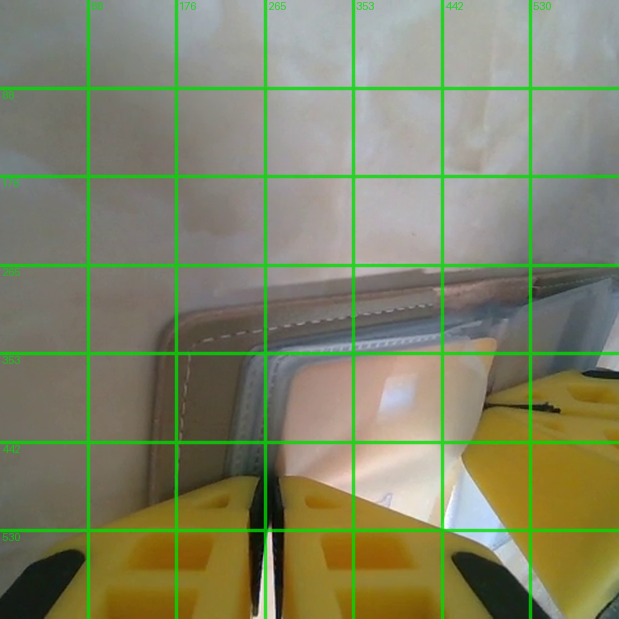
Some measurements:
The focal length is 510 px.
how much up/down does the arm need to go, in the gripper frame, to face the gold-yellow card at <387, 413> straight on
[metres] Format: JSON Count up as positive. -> {"up_m": 0.010}
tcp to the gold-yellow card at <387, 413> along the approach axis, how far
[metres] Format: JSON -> {"estimate_m": 0.013}
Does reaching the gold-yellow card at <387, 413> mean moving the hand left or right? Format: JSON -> {"estimate": "right"}
